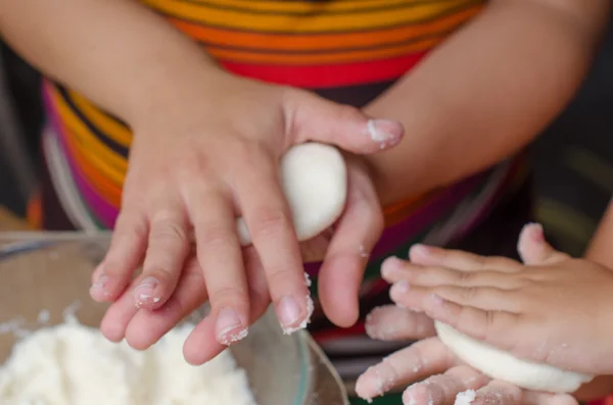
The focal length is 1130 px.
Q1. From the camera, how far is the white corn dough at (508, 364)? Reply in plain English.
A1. It's about 48.8 cm away.

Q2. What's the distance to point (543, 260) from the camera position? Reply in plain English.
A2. Looks like 53.5 cm.

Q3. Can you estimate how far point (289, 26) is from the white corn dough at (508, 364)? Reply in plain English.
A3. It's about 21.3 cm.

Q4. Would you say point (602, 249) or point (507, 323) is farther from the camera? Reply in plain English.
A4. Probably point (602, 249).

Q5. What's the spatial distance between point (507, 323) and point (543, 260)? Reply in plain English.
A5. 6.2 cm or so.

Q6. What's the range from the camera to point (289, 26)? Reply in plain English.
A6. The depth is 58.8 cm.

